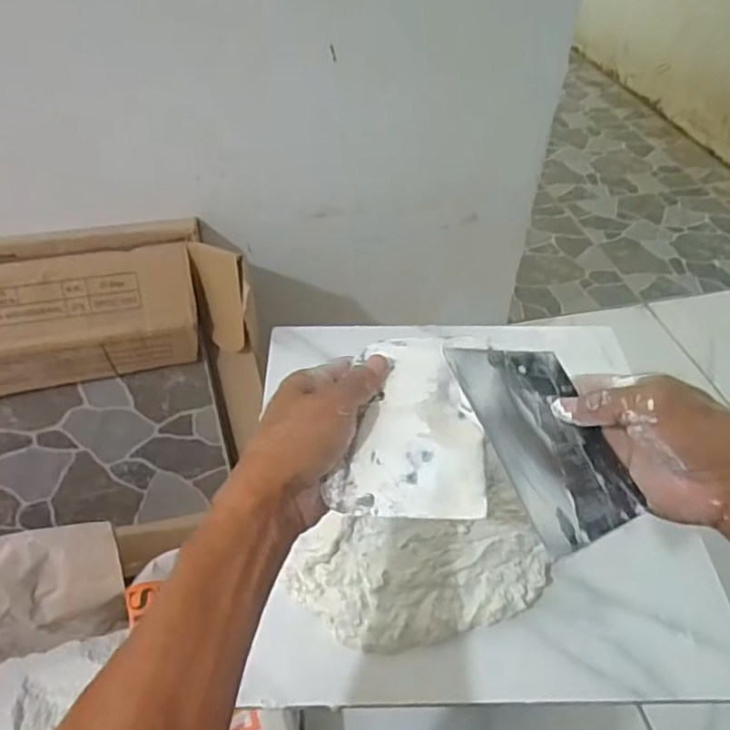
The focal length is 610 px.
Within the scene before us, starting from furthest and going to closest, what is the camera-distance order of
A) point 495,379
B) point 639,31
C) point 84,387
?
point 639,31
point 84,387
point 495,379

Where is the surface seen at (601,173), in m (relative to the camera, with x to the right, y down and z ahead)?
(0.620, -0.501, 1.593)

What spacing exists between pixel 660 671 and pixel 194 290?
1.987 feet

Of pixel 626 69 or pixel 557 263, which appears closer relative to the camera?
pixel 557 263

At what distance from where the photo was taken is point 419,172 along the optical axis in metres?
0.812

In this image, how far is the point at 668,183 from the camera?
1.556m

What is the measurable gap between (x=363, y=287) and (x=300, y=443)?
22.72 inches

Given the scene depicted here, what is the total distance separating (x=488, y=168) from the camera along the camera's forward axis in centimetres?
81.1

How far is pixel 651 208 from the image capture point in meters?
1.472

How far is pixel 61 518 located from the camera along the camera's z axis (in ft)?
2.793

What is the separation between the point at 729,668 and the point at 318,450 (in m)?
0.369

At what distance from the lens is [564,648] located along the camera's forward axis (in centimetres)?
46.8

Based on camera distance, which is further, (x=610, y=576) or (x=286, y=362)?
(x=286, y=362)

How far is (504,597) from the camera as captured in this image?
1.565ft

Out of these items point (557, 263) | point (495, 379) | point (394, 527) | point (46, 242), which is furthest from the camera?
point (557, 263)

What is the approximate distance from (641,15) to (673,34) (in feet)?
0.476

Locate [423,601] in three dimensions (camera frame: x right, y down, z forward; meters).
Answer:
(0.045, 0.183, 0.471)

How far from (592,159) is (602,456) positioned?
4.849 ft

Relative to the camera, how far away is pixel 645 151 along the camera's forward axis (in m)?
1.673

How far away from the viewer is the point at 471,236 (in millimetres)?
866

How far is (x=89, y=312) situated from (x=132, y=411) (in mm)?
155

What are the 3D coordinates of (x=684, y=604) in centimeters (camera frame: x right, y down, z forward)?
(25.7, 19.3, 49.0)

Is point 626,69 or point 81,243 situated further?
point 626,69
